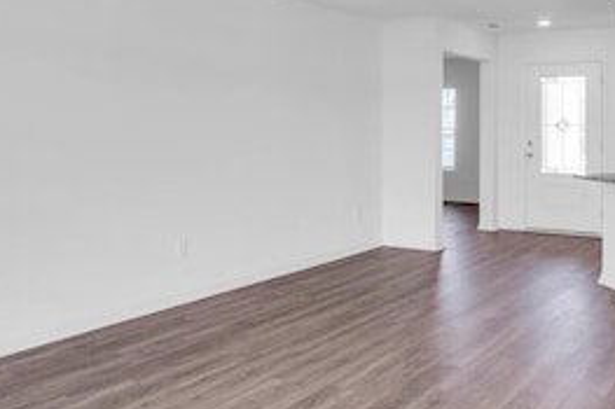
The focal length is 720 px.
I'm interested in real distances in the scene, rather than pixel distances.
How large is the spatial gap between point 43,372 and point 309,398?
153 cm

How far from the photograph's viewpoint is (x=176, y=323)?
5.09 metres

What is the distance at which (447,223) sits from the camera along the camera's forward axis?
987 cm

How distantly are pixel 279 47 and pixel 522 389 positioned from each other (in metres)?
3.72

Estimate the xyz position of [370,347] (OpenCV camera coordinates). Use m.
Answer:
(0.40, 0.86, 4.51)

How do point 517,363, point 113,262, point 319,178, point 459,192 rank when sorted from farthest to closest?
point 459,192 → point 319,178 → point 113,262 → point 517,363

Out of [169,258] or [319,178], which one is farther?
[319,178]

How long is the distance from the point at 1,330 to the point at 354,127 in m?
4.00

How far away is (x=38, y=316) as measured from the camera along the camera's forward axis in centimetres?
464

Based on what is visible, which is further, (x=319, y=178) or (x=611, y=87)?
(x=611, y=87)

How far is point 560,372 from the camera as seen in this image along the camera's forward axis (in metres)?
3.98

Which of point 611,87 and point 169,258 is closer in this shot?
point 169,258

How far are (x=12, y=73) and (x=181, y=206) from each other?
164 centimetres

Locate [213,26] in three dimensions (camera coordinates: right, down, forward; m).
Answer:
(-0.74, -1.42, 5.65)

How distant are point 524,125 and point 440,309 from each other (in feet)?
14.1

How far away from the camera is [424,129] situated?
298 inches

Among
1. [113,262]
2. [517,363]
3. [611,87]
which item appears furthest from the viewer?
[611,87]

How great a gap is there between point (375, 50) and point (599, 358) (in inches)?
173

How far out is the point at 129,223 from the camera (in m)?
5.15

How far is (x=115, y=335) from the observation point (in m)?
4.84

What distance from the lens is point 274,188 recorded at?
21.0 ft

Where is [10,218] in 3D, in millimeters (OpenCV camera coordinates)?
(-1758, 67, 4421)

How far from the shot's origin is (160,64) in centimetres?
525
